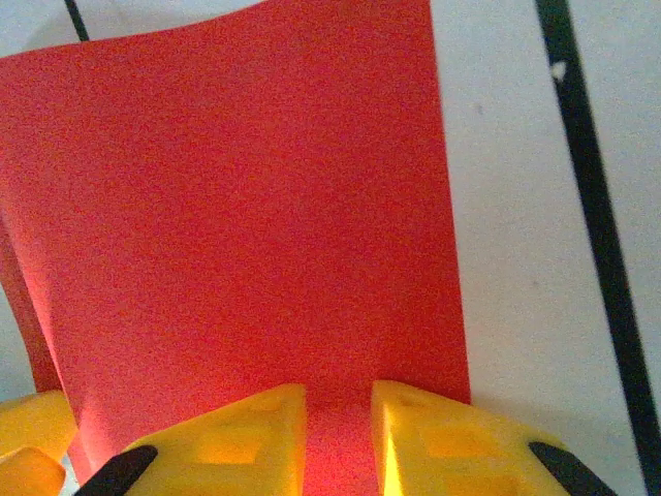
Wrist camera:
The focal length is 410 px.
The depth of the surface at (259, 313) is 3.8 in.
The surface at (448, 217) lies at roughly 2.9 in from the camera.
Of the surface at (253, 218) and the surface at (83, 359), the lower depth value goes to the surface at (253, 218).
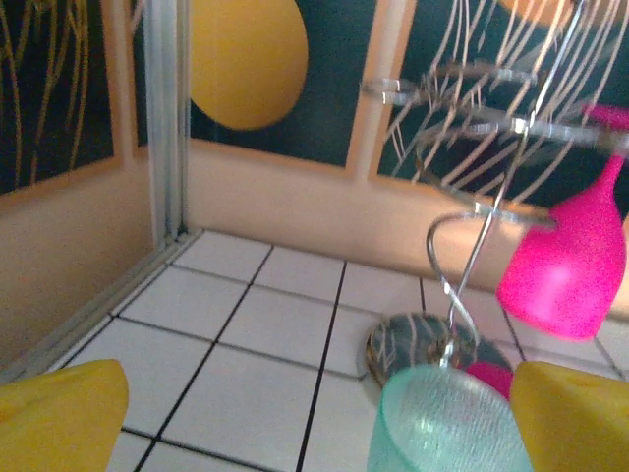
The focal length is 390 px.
The depth of the surface at (87, 145) is 15.6 in.
The surface at (352, 230) lies at roughly 21.5 in from the camera.
Of the surface at (105, 394) and the surface at (605, 340), the lower depth value goes to the surface at (105, 394).
